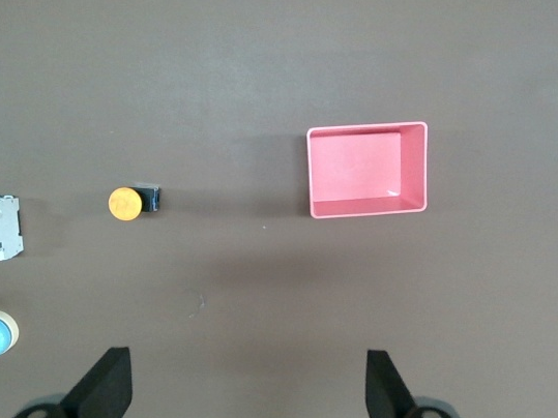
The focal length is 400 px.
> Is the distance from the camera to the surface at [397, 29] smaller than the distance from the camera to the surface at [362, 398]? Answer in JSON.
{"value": true}
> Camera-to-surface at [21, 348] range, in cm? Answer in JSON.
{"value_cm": 57.0}
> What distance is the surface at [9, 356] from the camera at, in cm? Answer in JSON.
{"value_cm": 57.1}
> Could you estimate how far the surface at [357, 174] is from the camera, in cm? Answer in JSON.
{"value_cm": 55.3}
